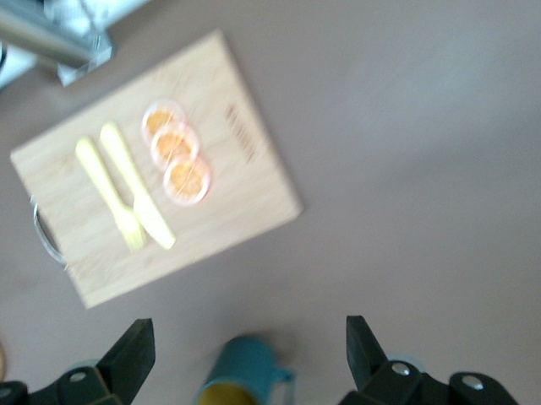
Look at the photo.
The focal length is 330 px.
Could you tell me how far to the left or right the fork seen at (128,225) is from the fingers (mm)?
172 millimetres left.
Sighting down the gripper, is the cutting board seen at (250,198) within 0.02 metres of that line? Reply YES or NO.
NO.
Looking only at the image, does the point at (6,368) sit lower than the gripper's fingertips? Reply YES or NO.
YES.
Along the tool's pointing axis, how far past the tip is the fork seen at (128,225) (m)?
About 0.261 metres.
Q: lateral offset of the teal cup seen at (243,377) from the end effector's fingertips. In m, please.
0.020 metres left.
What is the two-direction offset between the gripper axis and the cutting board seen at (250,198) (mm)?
14 millimetres left, 38 millimetres up.
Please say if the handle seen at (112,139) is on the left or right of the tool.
Left.
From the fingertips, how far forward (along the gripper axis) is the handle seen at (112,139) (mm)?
About 254 millimetres.
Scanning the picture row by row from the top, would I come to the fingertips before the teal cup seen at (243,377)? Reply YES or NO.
YES.
